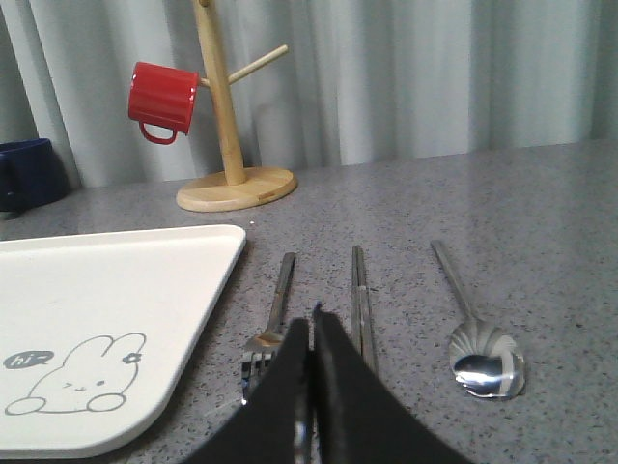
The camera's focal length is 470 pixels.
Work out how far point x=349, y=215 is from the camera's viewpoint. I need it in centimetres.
Estimated at 48.2 cm.
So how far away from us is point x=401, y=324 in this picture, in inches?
It's about 11.6 in away.
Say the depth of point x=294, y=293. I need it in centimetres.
Close to 34.6 cm.
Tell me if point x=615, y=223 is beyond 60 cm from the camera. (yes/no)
no
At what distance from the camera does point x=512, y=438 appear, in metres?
0.208 m from the camera.
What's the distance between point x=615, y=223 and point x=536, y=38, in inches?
I get 12.1 in.
